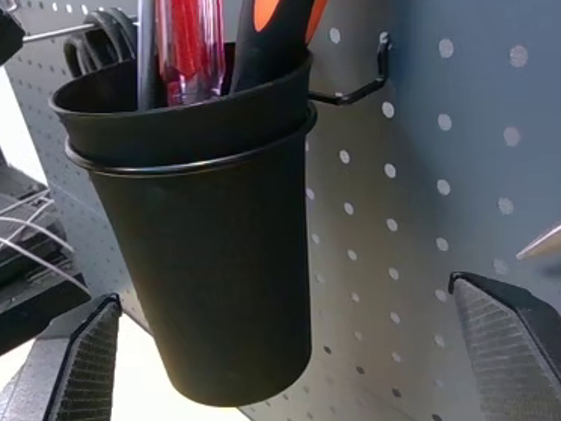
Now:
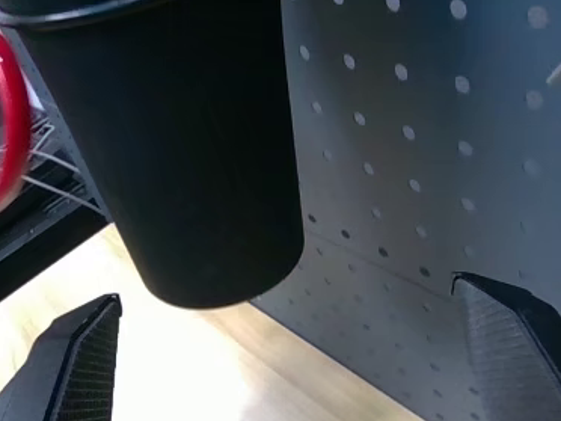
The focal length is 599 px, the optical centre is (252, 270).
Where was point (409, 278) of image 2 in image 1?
[381, 397]
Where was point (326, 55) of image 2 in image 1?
[329, 200]
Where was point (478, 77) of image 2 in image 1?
[456, 242]
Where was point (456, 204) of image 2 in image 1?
[429, 340]
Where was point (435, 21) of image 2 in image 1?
[423, 194]
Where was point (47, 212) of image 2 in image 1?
[31, 282]
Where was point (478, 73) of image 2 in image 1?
[456, 238]
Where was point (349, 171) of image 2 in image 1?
[337, 296]
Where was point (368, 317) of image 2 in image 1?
out of view
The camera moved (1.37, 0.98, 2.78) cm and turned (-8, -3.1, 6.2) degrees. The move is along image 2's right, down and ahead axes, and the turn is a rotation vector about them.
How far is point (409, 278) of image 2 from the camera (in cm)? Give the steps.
Same point in image 1: (381, 397)
Lens distortion: small
Corrected for the turn = (381, 397) rotated by (8, 3.1, -6.2) degrees = (421, 297)
Parallax in y = 297 - 278 = 19 px
Pixels from centre = 297 - 270 = 27 px
Depth = (focal length * move down - pixels from centre * move ahead) / parallax = (599 * 0.98 - 27 * 2.78) / 19 = (587.02 - 75.06) / 19 = 511.96 / 19 = 26.9 cm
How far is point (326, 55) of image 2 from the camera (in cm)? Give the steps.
Same point in image 1: (329, 200)
Lens distortion: small
Corrected for the turn = (329, 200) rotated by (8, 3.1, -6.2) degrees = (352, 102)
Parallax in y = 102 - 55 = 47 px
Pixels from centre = 102 - 270 = -168 px
Depth = (focal length * move down - pixels from centre * move ahead) / parallax = (599 * 0.98 - (-168) * 2.78) / 47 = (587.02 - (-467.04)) / 47 = 1054.06 / 47 = 22.4 cm
